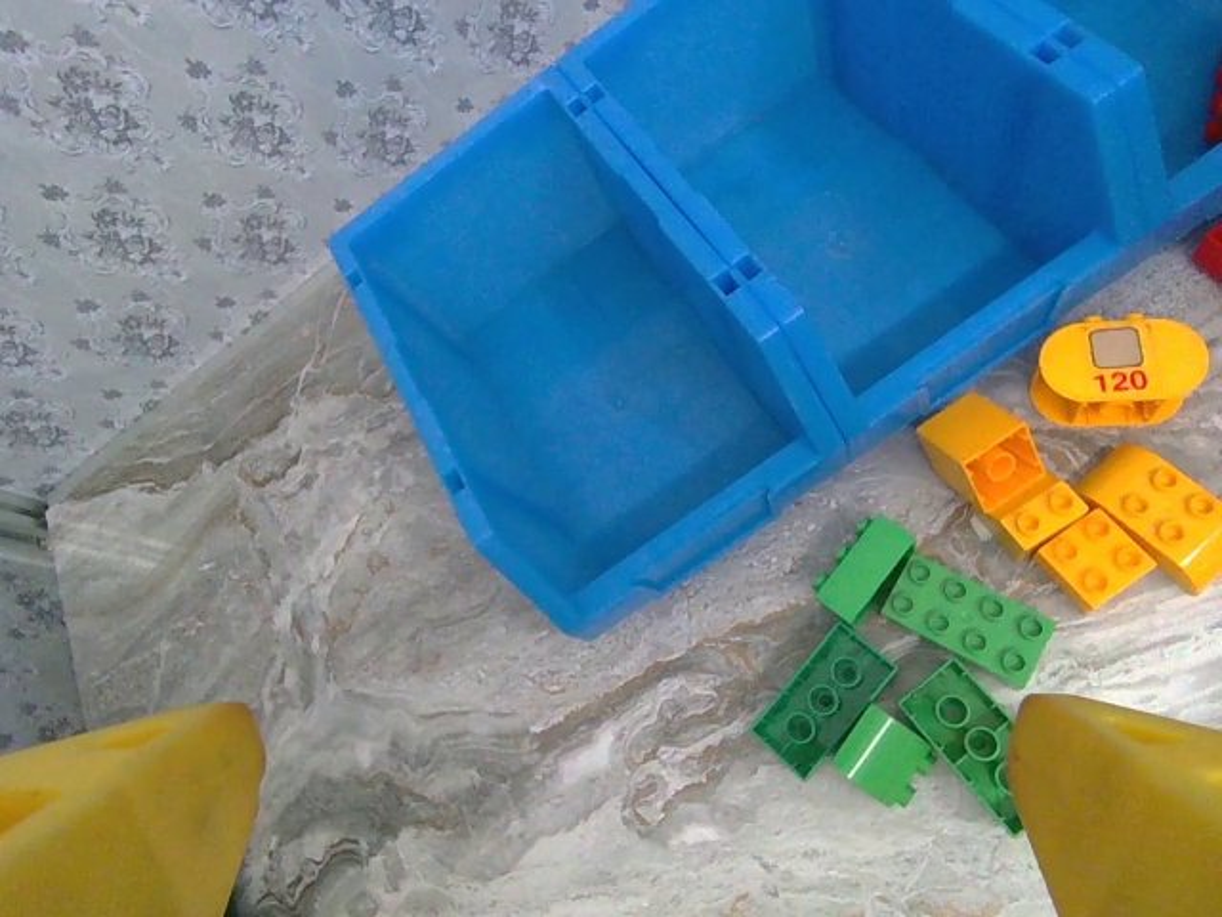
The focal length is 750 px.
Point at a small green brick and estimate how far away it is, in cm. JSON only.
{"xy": [881, 755], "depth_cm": 31.1}
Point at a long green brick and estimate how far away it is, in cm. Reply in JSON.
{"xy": [867, 564], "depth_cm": 33.0}
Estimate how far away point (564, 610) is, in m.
0.333
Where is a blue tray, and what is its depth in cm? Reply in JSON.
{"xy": [905, 144], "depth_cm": 42.4}
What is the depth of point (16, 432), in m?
0.555
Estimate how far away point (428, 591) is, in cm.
43.9
